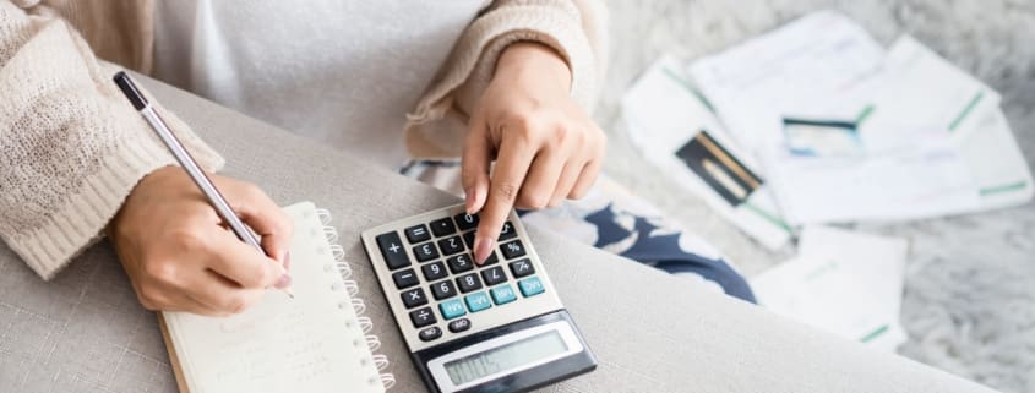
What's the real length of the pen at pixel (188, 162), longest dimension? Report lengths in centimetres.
About 13.4cm

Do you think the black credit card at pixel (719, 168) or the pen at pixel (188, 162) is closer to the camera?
The pen

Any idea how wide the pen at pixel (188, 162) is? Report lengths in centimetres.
About 0.7cm

